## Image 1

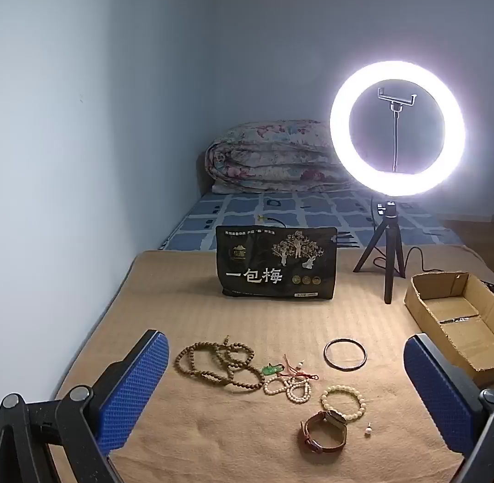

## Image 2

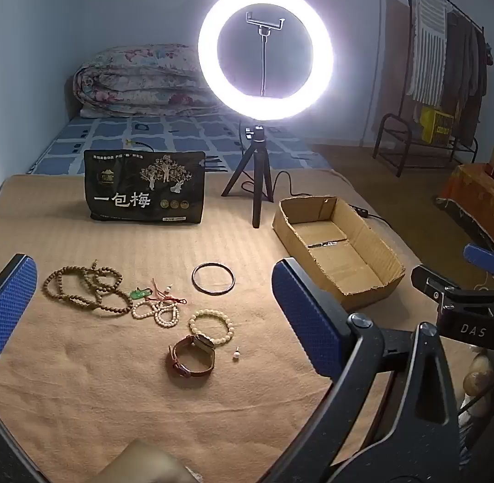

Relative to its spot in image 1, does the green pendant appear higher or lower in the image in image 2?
Higher.
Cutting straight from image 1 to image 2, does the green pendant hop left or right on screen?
Left.
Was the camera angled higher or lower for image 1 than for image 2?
Higher.
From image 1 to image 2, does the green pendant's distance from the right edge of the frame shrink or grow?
Grow.
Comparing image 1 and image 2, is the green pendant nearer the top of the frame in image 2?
Yes.
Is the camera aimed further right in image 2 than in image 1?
Yes.
